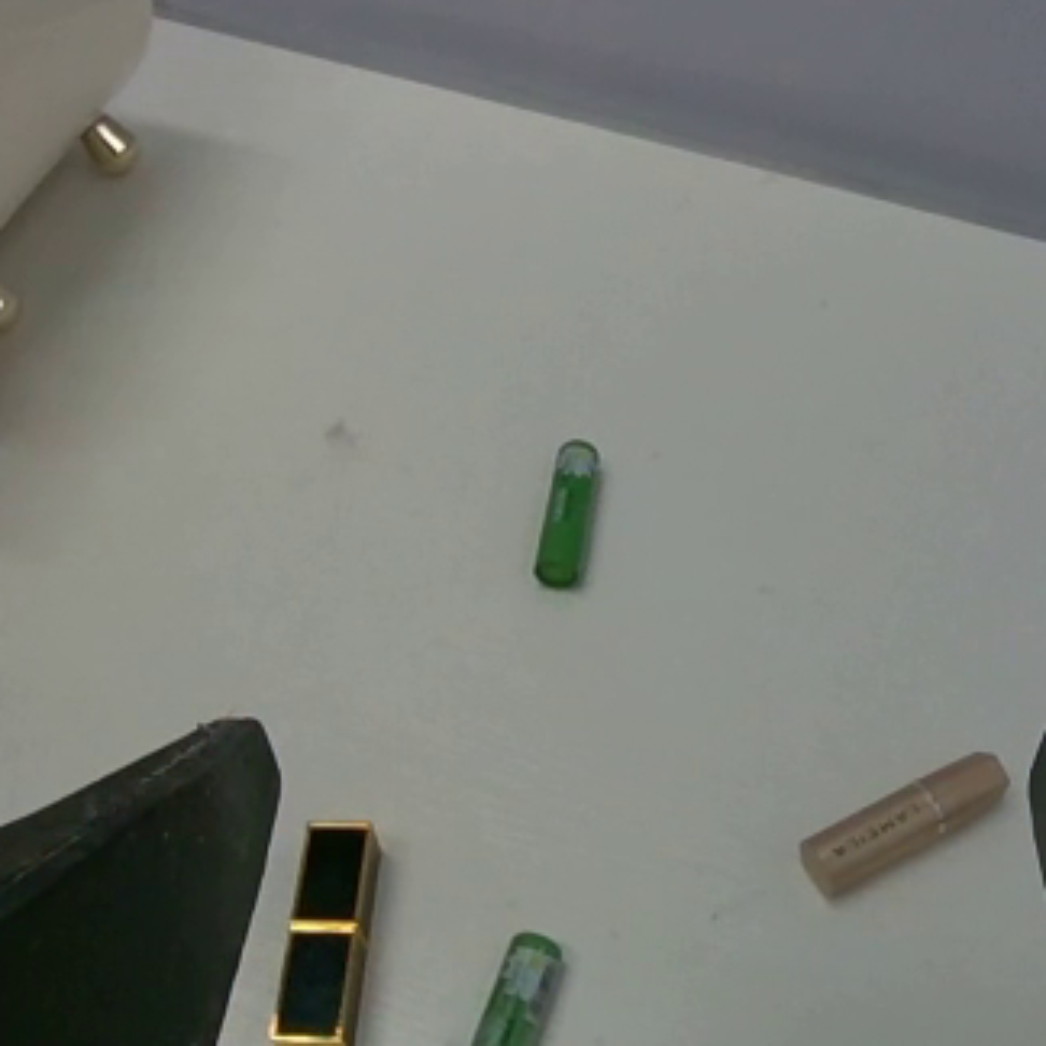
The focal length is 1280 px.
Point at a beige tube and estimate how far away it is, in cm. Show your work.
Pixel: (960, 792)
Edge pixels: (809, 874), (1003, 771)
Size in the image = √((1003 - 809)² + (874 - 771)²) = 220 px
Real size ≈ 8.2 cm
Distance = focal length × real size / size in the image = 1280 × 8.2 / 220 = 47.7 cm
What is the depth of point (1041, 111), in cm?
64.4
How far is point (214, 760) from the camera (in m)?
0.130
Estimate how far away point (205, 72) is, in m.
0.727
